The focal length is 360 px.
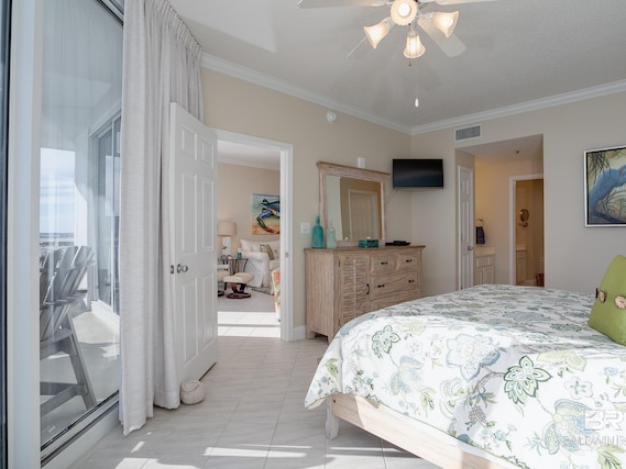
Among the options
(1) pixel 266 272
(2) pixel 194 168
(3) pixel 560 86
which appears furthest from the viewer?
(1) pixel 266 272

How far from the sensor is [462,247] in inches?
199

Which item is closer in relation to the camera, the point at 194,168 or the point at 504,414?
the point at 504,414

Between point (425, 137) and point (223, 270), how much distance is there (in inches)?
168

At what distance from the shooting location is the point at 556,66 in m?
3.27

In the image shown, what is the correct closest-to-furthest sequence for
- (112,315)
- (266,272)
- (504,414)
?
(504,414) < (112,315) < (266,272)

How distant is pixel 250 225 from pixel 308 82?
469 centimetres

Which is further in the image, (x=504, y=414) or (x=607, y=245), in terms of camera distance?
(x=607, y=245)

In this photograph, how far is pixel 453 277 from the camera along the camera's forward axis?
16.2 ft

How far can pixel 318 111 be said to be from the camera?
4.12m

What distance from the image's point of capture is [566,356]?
125 centimetres

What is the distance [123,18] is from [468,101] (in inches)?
141

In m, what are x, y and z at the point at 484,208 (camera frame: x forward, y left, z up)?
(6.69, -3.22, 0.50)

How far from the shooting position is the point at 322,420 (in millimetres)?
2196

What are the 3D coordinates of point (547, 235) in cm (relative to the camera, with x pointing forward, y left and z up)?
(413, -273, -1)

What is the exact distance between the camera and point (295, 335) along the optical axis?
3.84m

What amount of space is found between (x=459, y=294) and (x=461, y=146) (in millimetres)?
3055

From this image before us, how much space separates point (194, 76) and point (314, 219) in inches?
72.1

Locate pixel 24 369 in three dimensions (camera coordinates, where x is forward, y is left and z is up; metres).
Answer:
(1.52, 1.19, -0.56)

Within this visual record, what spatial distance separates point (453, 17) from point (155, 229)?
7.15 feet

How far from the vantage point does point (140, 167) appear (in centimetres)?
212

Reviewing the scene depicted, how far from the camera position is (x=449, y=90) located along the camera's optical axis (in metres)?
3.86

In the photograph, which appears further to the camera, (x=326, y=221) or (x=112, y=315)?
(x=326, y=221)
